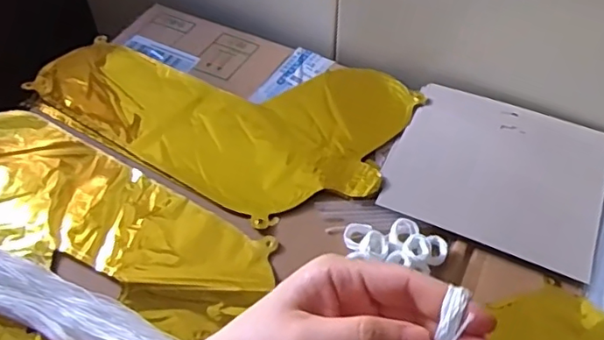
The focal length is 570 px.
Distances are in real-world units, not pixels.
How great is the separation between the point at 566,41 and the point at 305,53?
30.1cm

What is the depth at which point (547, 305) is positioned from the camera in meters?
0.480

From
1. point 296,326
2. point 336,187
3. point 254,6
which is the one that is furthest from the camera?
point 254,6

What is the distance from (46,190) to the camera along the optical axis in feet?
1.802

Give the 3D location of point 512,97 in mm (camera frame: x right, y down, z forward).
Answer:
(260, -89, 701)

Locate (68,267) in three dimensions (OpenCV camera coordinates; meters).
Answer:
(-0.206, 0.086, 0.501)

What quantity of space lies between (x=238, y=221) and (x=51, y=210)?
0.576 ft

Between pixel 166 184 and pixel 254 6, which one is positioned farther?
pixel 254 6

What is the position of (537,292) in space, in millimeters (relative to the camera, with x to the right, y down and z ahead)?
(202, 105, 487)

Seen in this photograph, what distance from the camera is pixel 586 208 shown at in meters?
0.533

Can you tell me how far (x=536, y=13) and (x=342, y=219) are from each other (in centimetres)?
34.6

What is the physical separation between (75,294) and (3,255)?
7.9 cm

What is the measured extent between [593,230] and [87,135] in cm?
51.2

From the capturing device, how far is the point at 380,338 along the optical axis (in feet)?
0.749

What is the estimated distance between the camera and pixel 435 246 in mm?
504

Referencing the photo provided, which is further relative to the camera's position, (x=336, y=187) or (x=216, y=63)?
(x=216, y=63)

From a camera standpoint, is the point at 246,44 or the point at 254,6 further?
the point at 254,6

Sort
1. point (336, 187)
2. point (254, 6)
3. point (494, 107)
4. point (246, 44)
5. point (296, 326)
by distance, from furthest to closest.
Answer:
point (254, 6), point (246, 44), point (494, 107), point (336, 187), point (296, 326)

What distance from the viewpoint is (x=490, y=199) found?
542 mm

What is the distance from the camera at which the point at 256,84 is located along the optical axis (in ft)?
2.143

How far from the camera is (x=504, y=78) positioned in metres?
0.699

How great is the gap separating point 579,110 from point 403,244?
0.310m

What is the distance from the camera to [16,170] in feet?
1.858
